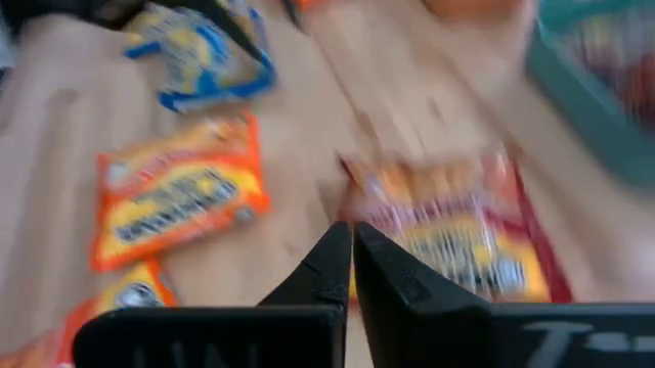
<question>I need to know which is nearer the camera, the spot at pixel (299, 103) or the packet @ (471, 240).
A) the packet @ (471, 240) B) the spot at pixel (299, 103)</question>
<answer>A</answer>
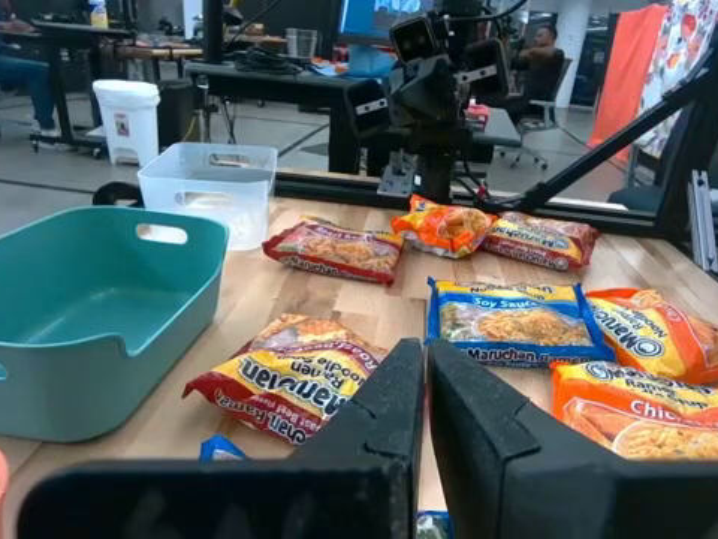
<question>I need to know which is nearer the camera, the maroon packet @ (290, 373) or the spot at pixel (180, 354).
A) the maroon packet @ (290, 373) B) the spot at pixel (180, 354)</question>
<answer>A</answer>
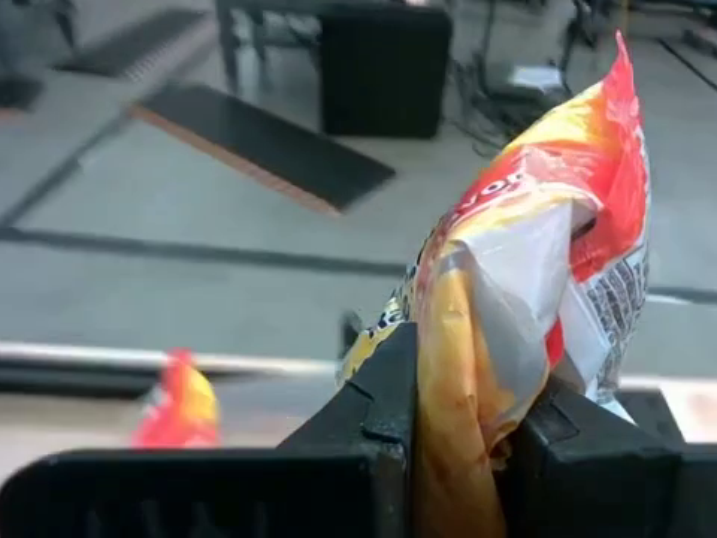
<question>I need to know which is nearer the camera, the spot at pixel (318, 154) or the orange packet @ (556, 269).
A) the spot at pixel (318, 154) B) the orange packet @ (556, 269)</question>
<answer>B</answer>
